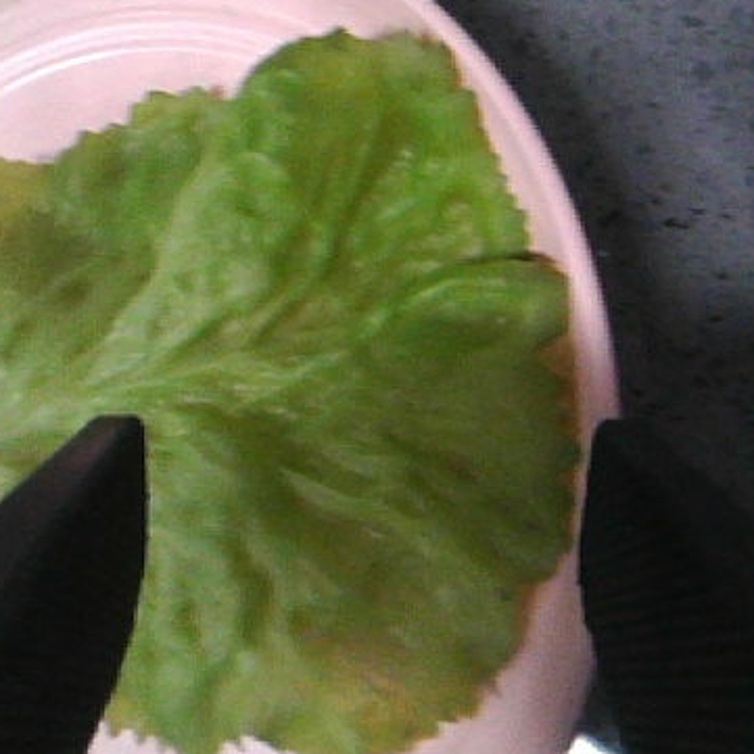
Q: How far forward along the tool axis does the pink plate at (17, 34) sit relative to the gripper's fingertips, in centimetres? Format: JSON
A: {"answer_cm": 10.4}
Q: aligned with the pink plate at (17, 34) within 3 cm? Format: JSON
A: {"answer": false}
